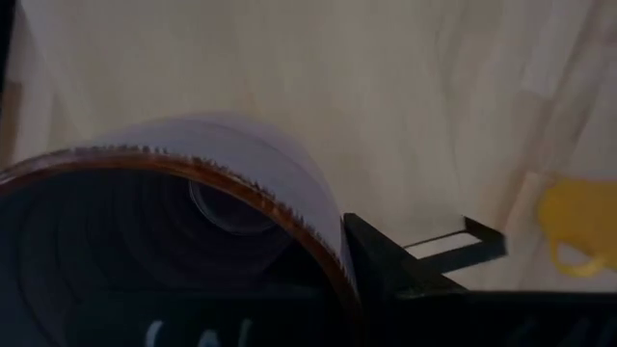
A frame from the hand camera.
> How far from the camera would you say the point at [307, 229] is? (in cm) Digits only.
6.2
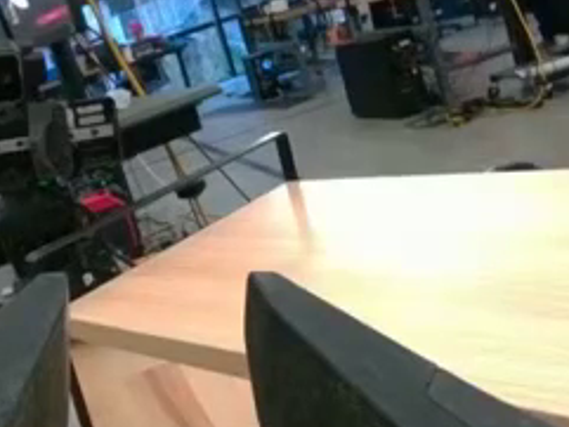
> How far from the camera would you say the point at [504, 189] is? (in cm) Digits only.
40.3
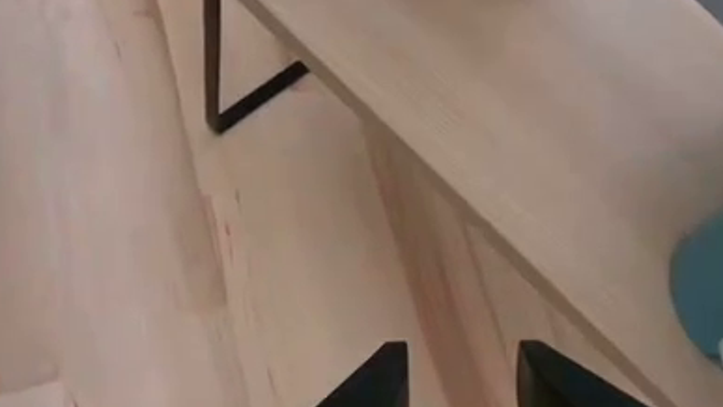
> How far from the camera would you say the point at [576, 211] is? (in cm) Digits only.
26.5
